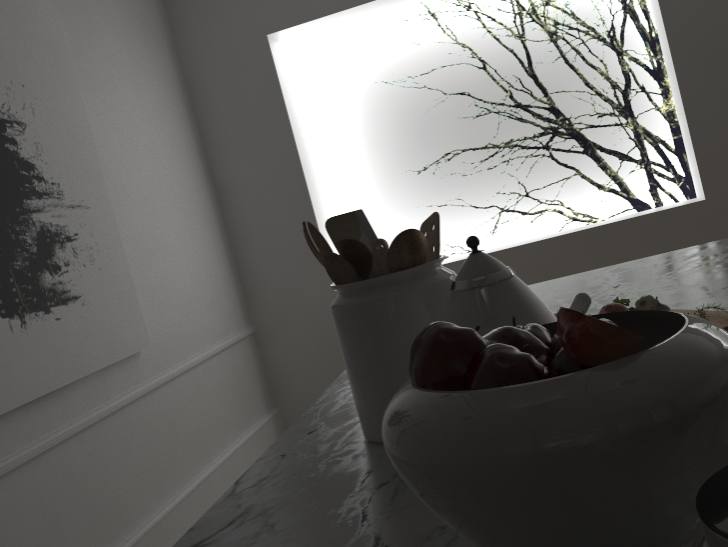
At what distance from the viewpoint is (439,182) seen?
4.53 m

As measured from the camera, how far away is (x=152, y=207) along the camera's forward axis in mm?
3616

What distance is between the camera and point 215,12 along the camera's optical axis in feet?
13.9

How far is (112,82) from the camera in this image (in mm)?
3536

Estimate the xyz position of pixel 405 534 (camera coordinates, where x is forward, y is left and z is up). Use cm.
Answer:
(80, -4, -24)

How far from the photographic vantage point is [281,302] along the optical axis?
4342 millimetres

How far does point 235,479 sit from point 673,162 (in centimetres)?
254

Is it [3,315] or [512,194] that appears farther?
[512,194]

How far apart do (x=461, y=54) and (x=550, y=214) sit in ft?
3.00

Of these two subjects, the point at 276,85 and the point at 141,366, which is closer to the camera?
the point at 141,366

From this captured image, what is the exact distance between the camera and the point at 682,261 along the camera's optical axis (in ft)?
6.58

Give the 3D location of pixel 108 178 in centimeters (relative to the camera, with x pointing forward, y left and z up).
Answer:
(331, 96, 35)

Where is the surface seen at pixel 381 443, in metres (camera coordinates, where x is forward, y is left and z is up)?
(1.13, -0.02, -0.22)

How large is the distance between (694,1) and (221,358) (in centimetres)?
258

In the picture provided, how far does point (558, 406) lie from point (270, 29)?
3.89 metres

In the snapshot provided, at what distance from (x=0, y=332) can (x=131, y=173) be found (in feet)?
4.00

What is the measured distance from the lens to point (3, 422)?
2409 mm

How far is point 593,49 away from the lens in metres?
4.30

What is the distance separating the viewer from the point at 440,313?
1.11 metres

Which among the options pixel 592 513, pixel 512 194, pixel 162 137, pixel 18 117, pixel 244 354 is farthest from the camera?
pixel 512 194

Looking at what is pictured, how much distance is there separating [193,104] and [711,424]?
4003mm

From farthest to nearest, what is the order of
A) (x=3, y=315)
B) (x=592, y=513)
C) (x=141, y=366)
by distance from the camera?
(x=141, y=366), (x=3, y=315), (x=592, y=513)
